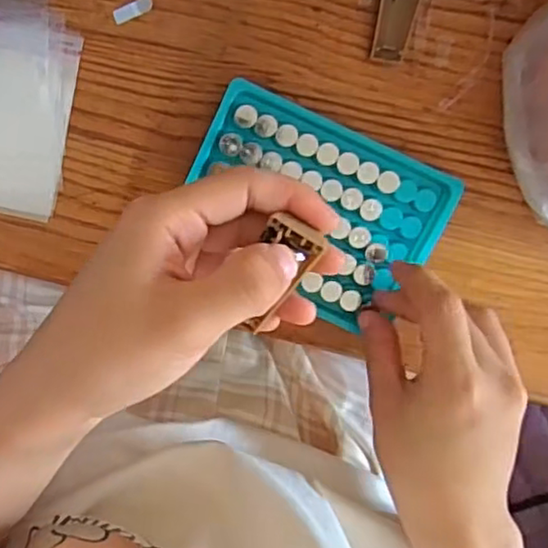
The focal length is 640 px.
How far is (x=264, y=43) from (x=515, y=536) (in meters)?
0.267

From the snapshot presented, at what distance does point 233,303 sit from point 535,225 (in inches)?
9.07

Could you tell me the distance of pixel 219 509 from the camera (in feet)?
0.938

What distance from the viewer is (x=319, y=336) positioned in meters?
0.370

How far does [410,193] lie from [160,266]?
0.599 feet

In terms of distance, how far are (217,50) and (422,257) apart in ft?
0.505

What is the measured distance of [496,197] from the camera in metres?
0.370

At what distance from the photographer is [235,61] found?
335 millimetres

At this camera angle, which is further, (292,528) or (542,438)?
(542,438)

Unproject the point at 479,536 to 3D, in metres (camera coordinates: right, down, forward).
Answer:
(0.088, 0.116, 0.310)

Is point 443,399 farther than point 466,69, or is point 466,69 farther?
point 466,69

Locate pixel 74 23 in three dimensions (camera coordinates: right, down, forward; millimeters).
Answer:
(-104, -131, 315)

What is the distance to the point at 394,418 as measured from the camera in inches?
12.63

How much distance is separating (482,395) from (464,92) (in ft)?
0.517

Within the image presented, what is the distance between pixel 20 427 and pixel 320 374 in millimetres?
214

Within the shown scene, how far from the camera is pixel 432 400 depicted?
0.300 meters

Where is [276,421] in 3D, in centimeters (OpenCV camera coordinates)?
(-0.1, 8.0, 35.8)

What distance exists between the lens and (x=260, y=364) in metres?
0.377

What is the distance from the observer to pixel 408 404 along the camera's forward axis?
1.028 feet

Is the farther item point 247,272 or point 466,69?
point 466,69

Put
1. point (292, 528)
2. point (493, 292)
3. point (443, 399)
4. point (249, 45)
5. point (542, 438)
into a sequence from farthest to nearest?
1. point (542, 438)
2. point (493, 292)
3. point (249, 45)
4. point (443, 399)
5. point (292, 528)

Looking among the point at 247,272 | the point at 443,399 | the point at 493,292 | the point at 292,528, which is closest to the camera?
the point at 247,272

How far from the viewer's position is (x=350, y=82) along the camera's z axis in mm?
343
